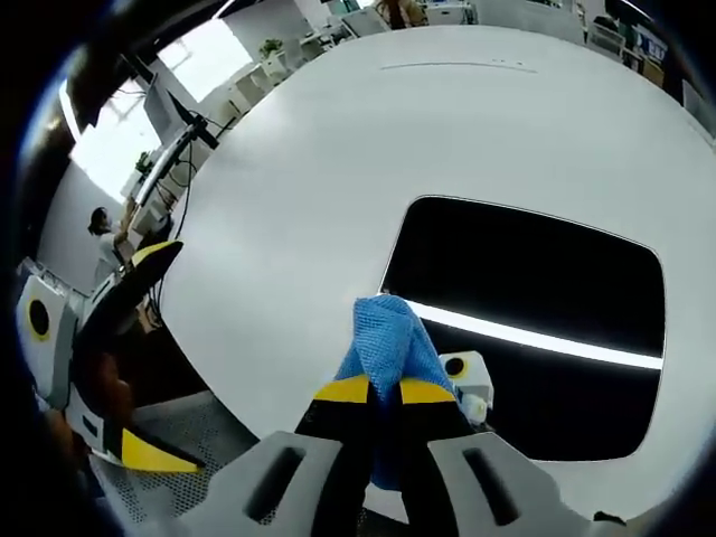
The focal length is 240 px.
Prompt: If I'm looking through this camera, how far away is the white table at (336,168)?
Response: The camera is 23.8 centimetres from the white table at (336,168).

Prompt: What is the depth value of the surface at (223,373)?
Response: Roughly 18.3 centimetres from the viewpoint.

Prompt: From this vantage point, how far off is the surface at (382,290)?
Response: Roughly 15.8 centimetres.

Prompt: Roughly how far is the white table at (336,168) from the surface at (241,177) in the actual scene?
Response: Straight line: 20.2 centimetres.

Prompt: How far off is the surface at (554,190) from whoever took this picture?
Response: I'd estimate 14.5 centimetres.

